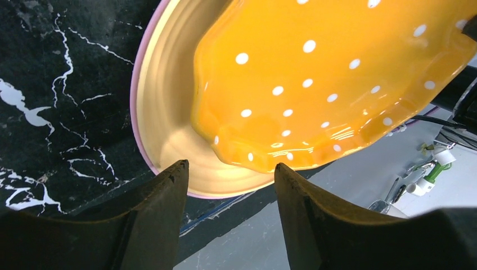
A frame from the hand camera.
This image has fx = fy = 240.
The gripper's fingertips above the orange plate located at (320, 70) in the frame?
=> No.
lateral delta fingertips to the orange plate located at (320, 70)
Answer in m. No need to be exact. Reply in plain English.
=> The lateral offset of the orange plate located at (320, 70) from the gripper fingertips is 0.06 meters right.
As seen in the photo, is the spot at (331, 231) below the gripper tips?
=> Yes.
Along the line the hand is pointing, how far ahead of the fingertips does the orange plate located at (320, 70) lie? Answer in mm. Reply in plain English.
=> For the fingertips to be even with the orange plate located at (320, 70), the arm must advance 57 millimeters.
